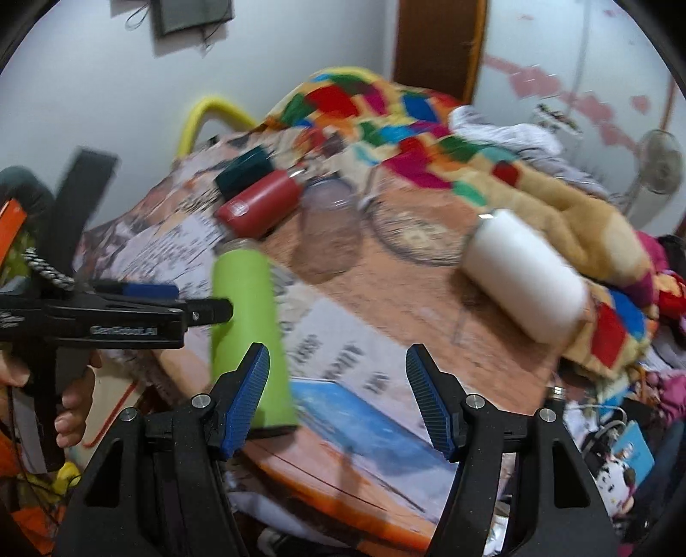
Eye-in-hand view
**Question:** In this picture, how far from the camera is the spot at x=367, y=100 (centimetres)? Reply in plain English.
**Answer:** That's 70.3 centimeters.

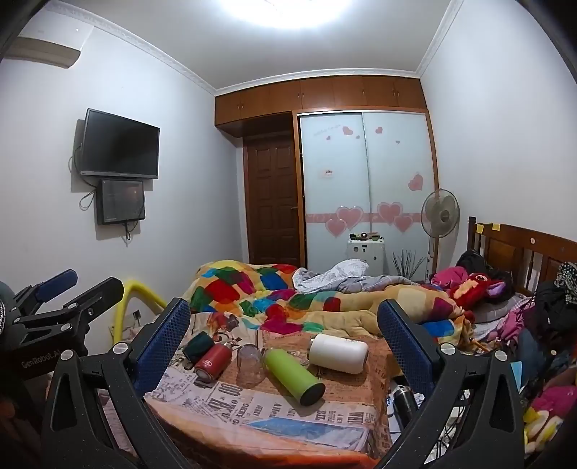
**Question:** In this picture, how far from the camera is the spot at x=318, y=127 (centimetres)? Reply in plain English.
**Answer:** That's 223.9 centimeters.

